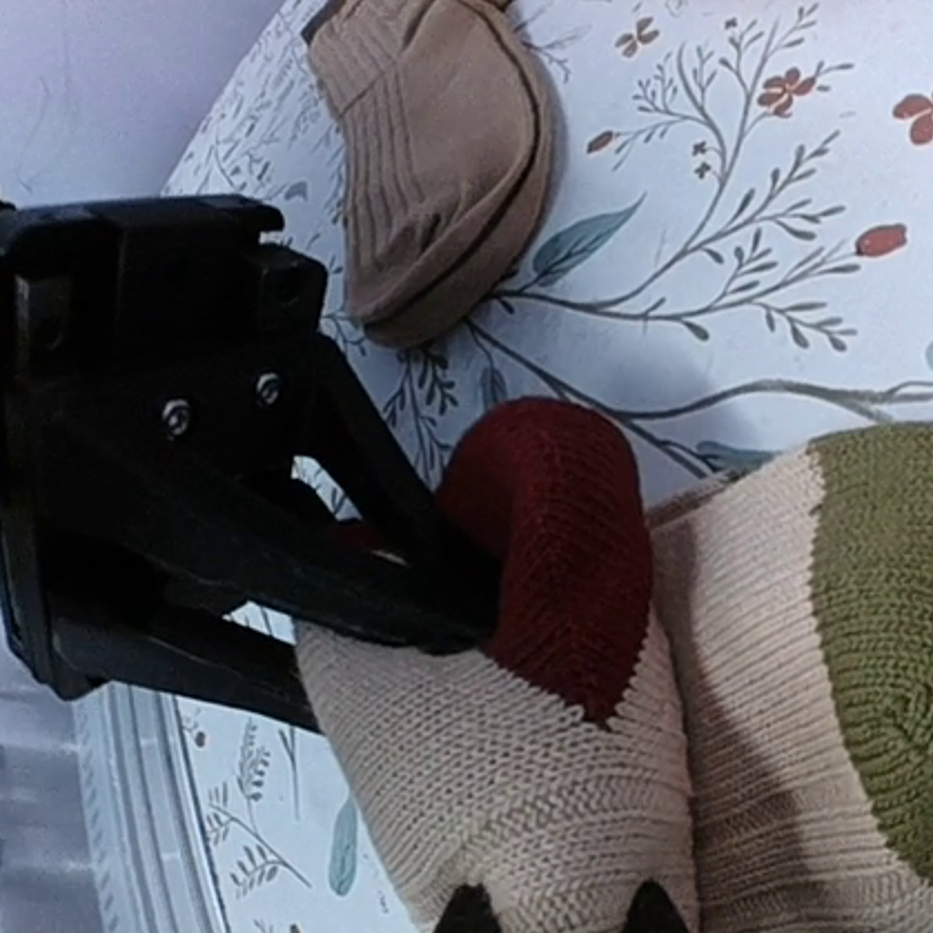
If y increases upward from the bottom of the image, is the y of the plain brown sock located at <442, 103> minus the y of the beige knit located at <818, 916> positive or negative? positive
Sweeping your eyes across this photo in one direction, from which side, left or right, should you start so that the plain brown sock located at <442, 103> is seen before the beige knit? left
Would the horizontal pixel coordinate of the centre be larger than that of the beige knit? no
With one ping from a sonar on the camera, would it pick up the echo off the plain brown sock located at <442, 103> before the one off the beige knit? no
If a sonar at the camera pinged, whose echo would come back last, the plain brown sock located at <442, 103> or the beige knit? the plain brown sock
